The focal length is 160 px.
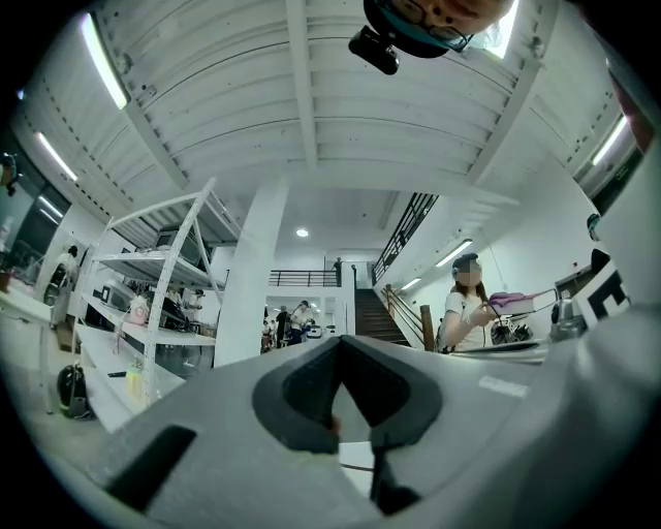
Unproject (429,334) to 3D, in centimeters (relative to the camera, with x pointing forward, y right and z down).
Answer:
(244.4, 177.4, 134.3)

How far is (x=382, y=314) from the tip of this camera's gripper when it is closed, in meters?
4.627

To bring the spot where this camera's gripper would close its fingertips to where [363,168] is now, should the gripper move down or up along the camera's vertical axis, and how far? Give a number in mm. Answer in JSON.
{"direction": "up", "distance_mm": 1099}

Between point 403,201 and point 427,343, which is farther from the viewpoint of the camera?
point 403,201

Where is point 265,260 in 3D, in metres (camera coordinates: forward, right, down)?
(1.204, -0.540, -0.004)

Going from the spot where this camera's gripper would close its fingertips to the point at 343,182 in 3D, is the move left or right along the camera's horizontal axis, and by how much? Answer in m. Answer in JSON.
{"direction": "right", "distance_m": 0.111}

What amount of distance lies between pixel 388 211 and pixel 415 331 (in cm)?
488.0

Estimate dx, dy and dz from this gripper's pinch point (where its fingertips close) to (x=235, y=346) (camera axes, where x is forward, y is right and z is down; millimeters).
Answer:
(714, -621, 489)

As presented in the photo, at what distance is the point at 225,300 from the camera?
0.925m

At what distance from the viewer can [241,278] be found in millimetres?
1003

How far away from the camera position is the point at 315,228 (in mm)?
7169

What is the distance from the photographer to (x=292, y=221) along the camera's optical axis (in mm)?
6707

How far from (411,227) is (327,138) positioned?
9.675 feet

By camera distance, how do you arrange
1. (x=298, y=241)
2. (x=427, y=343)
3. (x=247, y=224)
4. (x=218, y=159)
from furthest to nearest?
(x=298, y=241)
(x=427, y=343)
(x=218, y=159)
(x=247, y=224)

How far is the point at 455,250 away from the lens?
2.635 metres

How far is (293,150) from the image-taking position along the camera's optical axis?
4.937ft

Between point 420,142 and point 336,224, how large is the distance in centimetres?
575.3

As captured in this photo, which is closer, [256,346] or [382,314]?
[256,346]

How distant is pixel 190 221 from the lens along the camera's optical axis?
2.230ft

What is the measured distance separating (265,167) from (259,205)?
713mm

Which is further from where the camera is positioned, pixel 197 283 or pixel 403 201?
pixel 403 201

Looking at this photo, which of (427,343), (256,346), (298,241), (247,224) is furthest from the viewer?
(298,241)

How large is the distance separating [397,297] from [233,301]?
420.4 cm

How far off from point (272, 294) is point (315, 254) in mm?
2891

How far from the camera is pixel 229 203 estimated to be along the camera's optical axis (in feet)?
15.650

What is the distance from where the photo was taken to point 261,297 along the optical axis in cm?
111.0

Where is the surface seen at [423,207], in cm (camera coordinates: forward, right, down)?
(297.6, 196.6, -117.0)
